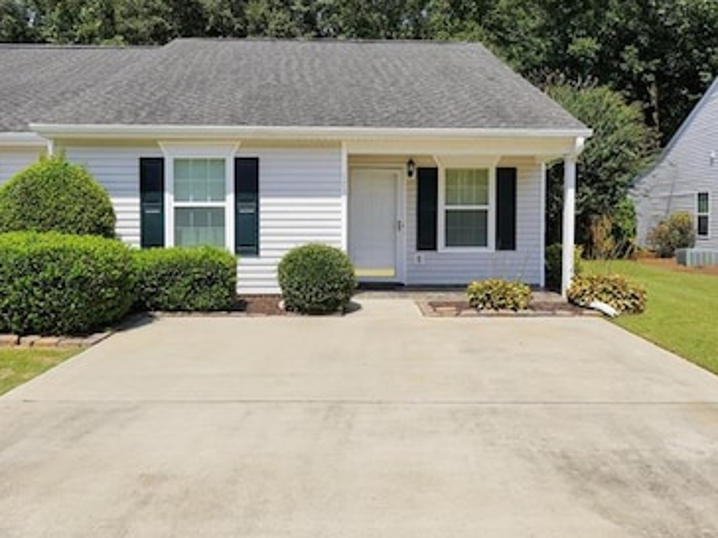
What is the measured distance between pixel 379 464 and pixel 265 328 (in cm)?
485

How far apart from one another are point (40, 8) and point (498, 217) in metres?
24.1

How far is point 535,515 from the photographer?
3653mm

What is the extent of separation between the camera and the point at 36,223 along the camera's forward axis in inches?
360

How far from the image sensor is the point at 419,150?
11019mm

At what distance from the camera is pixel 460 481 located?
4.09 m

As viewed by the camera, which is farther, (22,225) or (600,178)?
(600,178)

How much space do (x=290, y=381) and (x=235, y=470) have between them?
6.86ft

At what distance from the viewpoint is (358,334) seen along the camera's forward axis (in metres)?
8.52

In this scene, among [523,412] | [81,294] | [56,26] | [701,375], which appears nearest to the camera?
[523,412]

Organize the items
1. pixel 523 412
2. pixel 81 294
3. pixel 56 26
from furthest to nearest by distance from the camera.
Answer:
pixel 56 26, pixel 81 294, pixel 523 412

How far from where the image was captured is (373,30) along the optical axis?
90.3 ft

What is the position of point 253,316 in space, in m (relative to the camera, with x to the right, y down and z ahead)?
(-1.54, 0.68, 9.81)

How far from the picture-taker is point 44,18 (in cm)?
2702

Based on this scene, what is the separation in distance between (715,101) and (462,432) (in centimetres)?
1902

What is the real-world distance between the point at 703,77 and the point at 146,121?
84.7 feet

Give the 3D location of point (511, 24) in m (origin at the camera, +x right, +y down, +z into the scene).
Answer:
(6.74, -10.77, 28.06)

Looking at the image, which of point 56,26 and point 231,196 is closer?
point 231,196

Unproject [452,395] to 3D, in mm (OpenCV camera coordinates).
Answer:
(838, 1107, 5910)

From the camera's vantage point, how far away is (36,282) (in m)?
7.83

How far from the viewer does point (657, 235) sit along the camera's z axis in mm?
21017

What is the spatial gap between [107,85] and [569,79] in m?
21.9

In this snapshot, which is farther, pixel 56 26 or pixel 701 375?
pixel 56 26
